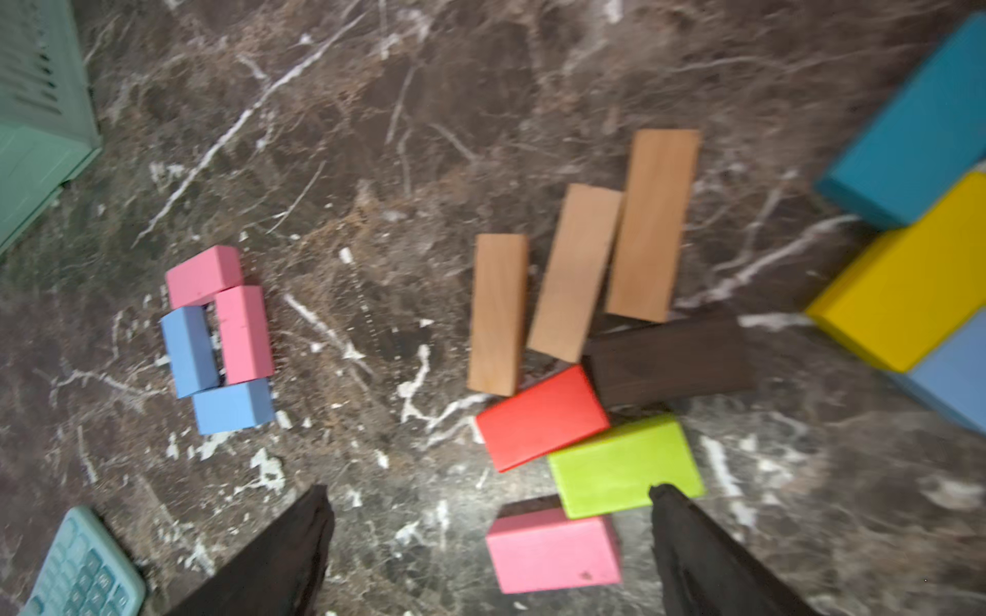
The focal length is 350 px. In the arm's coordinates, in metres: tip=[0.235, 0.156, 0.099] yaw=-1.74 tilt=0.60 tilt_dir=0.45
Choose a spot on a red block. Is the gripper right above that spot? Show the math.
Red block: pixel (552, 416)
Spot straight below the gripper: (549, 424)
Offset right in the picture ≈ 0.001 m
Offset up in the picture ≈ 0.004 m
Picture right, in the arm's axes = (cos(yaw), sin(yaw)) = (cos(-1.74), sin(-1.74)) = (-0.168, -0.986)
Picture up, in the arm's axes = (-sin(yaw), cos(yaw)) = (0.986, -0.168)
Move = offset right · picture right + offset up · picture up = 0.001 · (-0.168, -0.986) + 0.004 · (0.986, -0.168) = (0.004, -0.002) m
Target = tip + move = (0.235, 0.156) + (0.004, -0.002) = (0.239, 0.154) m
Length of the move = √(0.004² + (-0.002)²) = 0.004 m
Lined up (within 0.02 m)? 0.004 < 0.02, so yes
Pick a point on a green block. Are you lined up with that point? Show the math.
Green block: pixel (607, 471)
Spot straight below the gripper: (549, 424)
Offset right in the picture ≈ 0.026 m
Offset up in the picture ≈ -0.018 m
Picture right, in the arm's axes = (cos(yaw), sin(yaw)) = (cos(-1.74), sin(-1.74)) = (-0.168, -0.986)
Picture up, in the arm's axes = (-sin(yaw), cos(yaw)) = (0.986, -0.168)
Move = offset right · picture right + offset up · picture up = 0.026 · (-0.168, -0.986) + (-0.018) · (0.986, -0.168) = (-0.022, -0.023) m
Target = tip + move = (0.235, 0.156) + (-0.022, -0.023) = (0.213, 0.133) m
Length of the move = √((-0.022)² + (-0.023)²) = 0.032 m
Lined up (within 0.02 m)? 0.032 ≥ 0.02, so no
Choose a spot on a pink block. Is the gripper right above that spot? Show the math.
Pink block: pixel (549, 553)
Spot straight below the gripper: (549, 424)
Offset right in the picture ≈ 0.000 m
Offset up in the picture ≈ -0.060 m
Picture right, in the arm's axes = (cos(yaw), sin(yaw)) = (cos(-1.74), sin(-1.74)) = (-0.168, -0.986)
Picture up, in the arm's axes = (-sin(yaw), cos(yaw)) = (0.986, -0.168)
Move = offset right · picture right + offset up · picture up = 0.000 · (-0.168, -0.986) + (-0.060) · (0.986, -0.168) = (-0.059, 0.010) m
Target = tip + move = (0.235, 0.156) + (-0.059, 0.010) = (0.176, 0.166) m
Length of the move = √((-0.059)² + 0.010²) = 0.060 m
Lined up (within 0.02 m)? 0.060 ≥ 0.02, so no
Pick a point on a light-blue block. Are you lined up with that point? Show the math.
Light-blue block: pixel (183, 324)
Spot straight below the gripper: (549, 424)
Offset right in the picture ≈ -0.271 m
Offset up in the picture ≈ 0.039 m
Picture right, in the arm's axes = (cos(yaw), sin(yaw)) = (cos(-1.74), sin(-1.74)) = (-0.168, -0.986)
Picture up, in the arm's axes = (-sin(yaw), cos(yaw)) = (0.986, -0.168)
Move = offset right · picture right + offset up · picture up = -0.271 · (-0.168, -0.986) + 0.039 · (0.986, -0.168) = (0.084, 0.261) m
Target = tip + move = (0.235, 0.156) + (0.084, 0.261) = (0.319, 0.417) m
Length of the move = √(0.084² + 0.261²) = 0.274 m
Lined up (within 0.02 m)? 0.274 ≥ 0.02, so no
